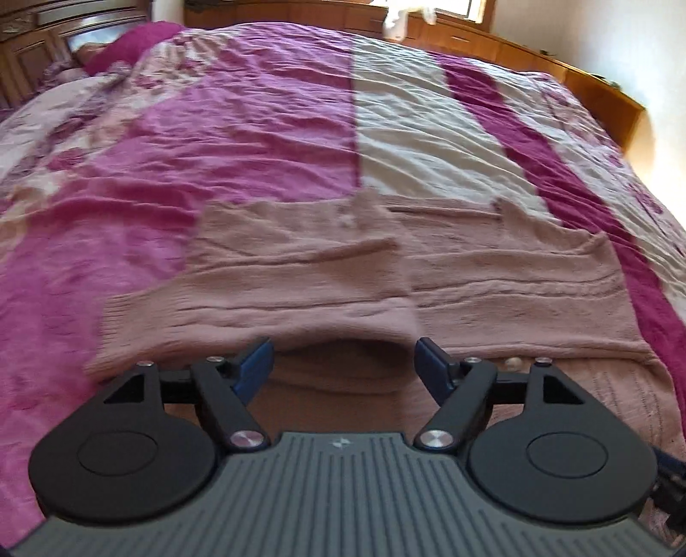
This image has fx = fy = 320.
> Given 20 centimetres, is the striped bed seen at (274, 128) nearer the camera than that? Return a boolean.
False
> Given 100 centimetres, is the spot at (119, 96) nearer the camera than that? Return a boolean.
True
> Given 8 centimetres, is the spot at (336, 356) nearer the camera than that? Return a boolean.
False
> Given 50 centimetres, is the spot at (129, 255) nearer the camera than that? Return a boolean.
True
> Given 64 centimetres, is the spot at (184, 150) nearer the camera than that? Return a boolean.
True
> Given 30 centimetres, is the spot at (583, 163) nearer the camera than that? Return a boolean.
False
